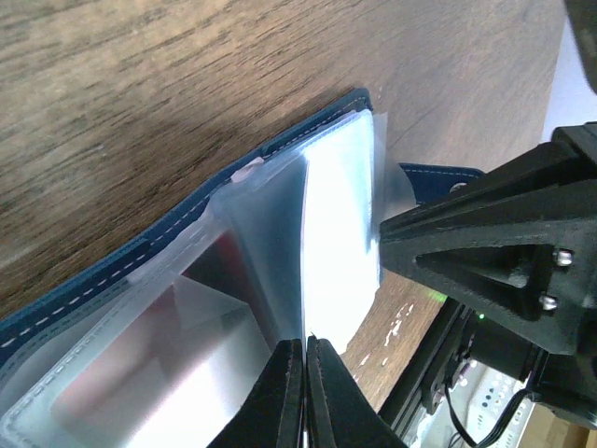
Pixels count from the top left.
Identify whichever of pixel (465, 224) and pixel (339, 406) lies farther from the camera. Answer in JSON. -> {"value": "pixel (465, 224)"}
in the picture how much farther away pixel (268, 334) is than pixel (158, 339)
In inches, please. Answer in JSON. -> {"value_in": 1.2}
Distance of pixel (139, 383) from the lens (inches)? Answer in JSON. -> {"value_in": 3.6}
How far is pixel (139, 93) to pixel (465, 224) (inches)? Answer in JSON. -> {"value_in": 4.4}
